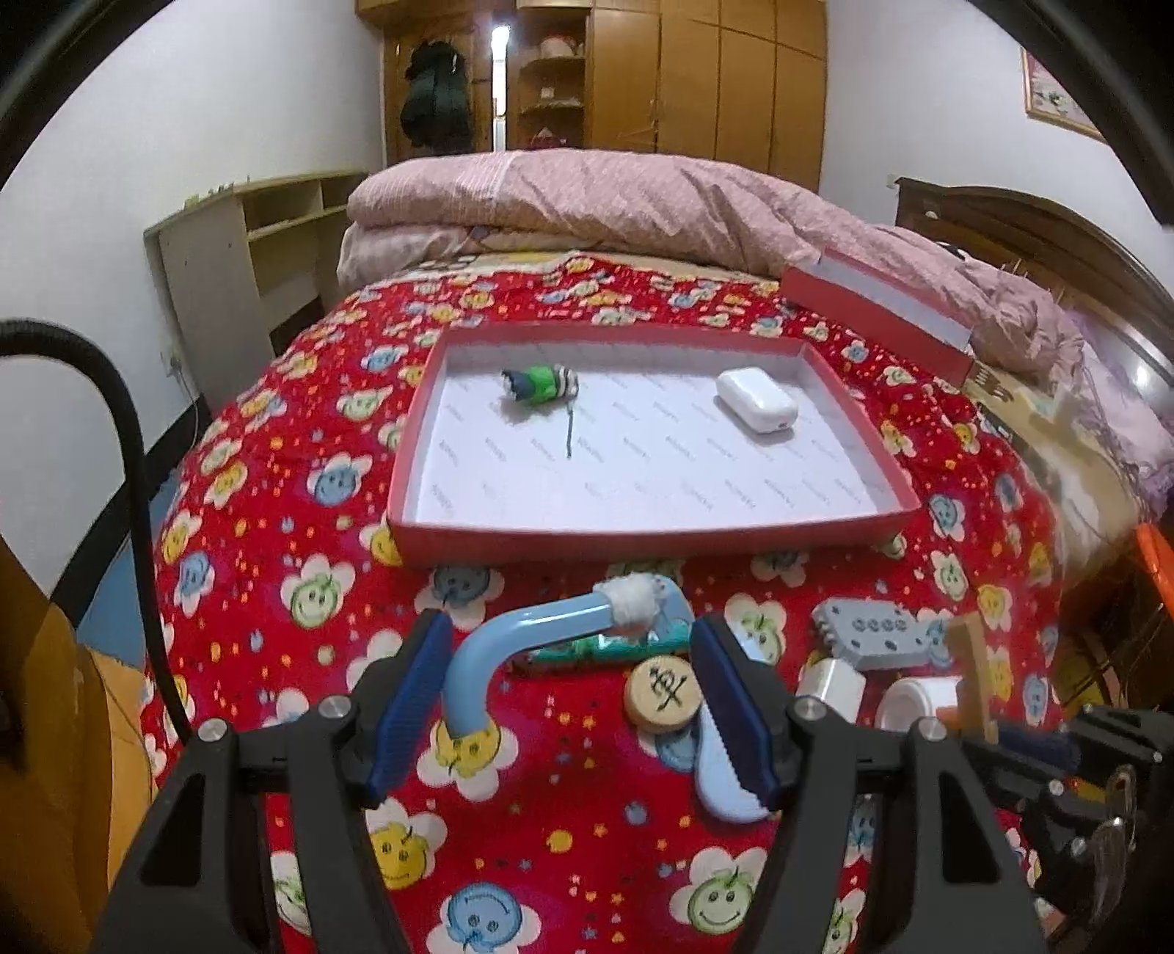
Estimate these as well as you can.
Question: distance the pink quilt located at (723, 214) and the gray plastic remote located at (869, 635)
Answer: 81.6 cm

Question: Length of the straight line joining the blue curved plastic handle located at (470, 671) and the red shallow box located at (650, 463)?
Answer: 17.5 cm

